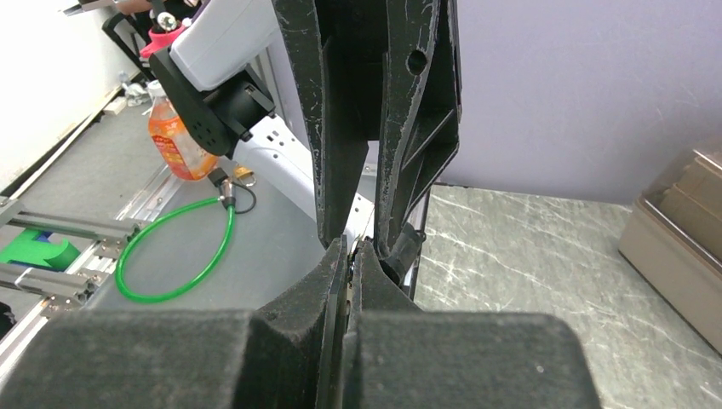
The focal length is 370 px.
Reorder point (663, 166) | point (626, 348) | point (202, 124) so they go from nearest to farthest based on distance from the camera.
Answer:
point (202, 124)
point (626, 348)
point (663, 166)

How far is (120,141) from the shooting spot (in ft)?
7.513

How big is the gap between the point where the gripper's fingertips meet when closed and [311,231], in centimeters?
52.0

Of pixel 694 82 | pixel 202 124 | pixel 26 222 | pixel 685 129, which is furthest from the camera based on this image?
pixel 26 222

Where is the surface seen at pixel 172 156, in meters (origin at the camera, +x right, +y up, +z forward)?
(-0.382, 0.091, 0.719)

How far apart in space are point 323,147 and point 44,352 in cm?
13.6

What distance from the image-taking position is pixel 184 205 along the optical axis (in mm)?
722

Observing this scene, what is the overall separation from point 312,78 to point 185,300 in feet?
1.766

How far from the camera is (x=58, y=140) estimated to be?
2290 millimetres

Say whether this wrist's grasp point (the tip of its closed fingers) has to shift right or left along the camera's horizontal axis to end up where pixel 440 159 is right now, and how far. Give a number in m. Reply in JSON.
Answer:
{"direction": "right", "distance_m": 0.044}

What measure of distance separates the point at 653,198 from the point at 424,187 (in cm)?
49.8

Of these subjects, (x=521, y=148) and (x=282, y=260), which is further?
(x=521, y=148)

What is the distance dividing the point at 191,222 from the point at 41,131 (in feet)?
7.340

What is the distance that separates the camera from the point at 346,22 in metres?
0.165

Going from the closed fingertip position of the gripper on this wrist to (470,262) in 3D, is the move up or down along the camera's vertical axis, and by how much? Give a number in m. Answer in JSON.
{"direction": "down", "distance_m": 0.079}

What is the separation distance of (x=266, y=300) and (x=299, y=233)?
0.448 ft

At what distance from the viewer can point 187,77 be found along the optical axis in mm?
387

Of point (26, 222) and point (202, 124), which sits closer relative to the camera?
point (202, 124)

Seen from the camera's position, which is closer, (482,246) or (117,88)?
(482,246)

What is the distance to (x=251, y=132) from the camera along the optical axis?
42.7cm

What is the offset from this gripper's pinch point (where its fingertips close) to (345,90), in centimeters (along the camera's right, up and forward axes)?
(-0.5, 7.3, 2.9)

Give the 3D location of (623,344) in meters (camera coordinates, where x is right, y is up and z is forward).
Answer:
(0.347, -0.192, 0.495)

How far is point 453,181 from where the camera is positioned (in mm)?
758

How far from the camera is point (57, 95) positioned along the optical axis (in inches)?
88.71

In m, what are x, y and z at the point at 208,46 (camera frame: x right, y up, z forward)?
(-0.151, 0.148, 0.347)

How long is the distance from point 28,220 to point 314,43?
33.18 inches

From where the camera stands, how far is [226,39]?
1.083ft
